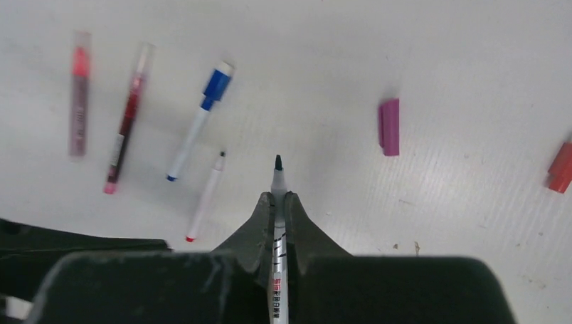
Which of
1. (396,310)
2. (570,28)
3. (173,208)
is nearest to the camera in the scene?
(396,310)

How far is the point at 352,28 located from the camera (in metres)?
0.233

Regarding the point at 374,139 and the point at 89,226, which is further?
the point at 89,226

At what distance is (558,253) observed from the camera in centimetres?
22.0

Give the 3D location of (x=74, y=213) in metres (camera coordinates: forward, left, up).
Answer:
(0.301, 0.210, -0.051)

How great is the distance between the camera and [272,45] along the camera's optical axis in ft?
0.806

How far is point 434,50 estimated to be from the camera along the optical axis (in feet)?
0.731

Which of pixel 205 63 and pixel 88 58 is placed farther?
pixel 88 58

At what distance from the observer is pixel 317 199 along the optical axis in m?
0.251

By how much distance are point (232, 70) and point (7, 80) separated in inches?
9.32

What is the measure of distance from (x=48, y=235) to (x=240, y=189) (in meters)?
0.140

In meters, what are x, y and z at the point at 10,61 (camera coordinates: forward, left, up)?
(0.298, 0.270, 0.098)

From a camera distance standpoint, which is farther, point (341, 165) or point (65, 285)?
point (341, 165)

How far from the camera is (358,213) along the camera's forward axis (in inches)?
9.67

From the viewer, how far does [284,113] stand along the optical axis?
24.9 centimetres

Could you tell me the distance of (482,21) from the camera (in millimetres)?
215

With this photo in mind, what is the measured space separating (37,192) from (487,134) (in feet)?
1.346

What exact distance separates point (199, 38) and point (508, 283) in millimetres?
310

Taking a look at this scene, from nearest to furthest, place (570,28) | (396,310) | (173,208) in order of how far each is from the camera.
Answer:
(396,310) → (570,28) → (173,208)

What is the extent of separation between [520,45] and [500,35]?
0.57 inches

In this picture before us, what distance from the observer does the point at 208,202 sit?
0.268 m

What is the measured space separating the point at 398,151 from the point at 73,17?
309 mm

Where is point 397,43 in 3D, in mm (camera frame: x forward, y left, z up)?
(227, -82, 88)
